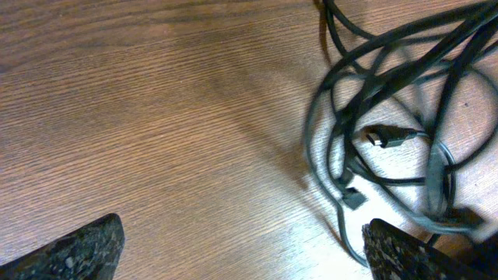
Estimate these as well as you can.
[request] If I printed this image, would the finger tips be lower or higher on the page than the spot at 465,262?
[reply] Higher
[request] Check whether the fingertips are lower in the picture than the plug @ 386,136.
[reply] Yes
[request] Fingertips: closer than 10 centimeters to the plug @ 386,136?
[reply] No
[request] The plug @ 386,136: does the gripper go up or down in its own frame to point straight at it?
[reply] Down
